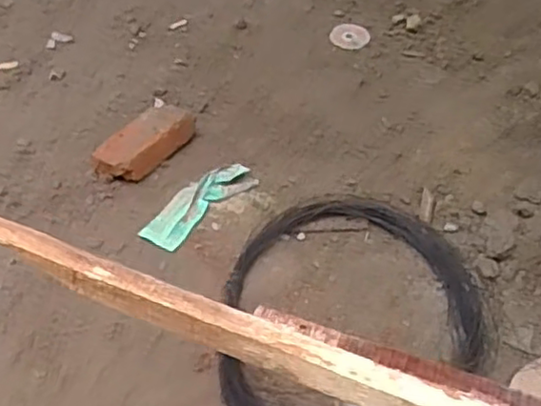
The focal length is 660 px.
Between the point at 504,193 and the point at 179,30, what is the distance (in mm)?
752

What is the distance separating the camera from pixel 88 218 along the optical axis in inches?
40.05

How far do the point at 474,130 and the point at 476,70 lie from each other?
0.607 ft

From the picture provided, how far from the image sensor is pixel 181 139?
111.7 cm

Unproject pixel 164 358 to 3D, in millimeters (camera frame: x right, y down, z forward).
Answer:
(-136, 199, 853)

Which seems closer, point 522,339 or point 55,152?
point 522,339

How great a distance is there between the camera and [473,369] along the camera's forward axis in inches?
30.93

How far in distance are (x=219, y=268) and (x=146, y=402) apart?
0.21 meters

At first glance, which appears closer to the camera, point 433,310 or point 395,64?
point 433,310

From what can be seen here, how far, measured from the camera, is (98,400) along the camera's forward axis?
32.00 inches

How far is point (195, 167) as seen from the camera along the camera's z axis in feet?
3.56

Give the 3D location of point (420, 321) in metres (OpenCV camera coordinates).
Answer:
(0.197, 0.156, 0.865)

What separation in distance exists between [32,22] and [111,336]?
0.85 meters

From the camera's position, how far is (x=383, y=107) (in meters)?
1.20

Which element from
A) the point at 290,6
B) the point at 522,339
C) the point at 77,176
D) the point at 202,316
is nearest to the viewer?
the point at 202,316

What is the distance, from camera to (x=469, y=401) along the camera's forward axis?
0.42 m

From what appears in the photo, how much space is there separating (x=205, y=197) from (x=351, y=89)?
39.5cm

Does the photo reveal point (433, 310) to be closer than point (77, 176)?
Yes

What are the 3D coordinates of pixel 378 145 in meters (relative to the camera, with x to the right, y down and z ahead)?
(0.184, -0.098, 1.122)

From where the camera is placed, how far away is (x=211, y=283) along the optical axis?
0.93 metres

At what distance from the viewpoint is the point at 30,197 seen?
1055 millimetres

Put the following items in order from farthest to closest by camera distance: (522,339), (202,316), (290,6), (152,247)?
(290,6) → (152,247) → (522,339) → (202,316)

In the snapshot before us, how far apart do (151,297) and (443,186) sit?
680 millimetres
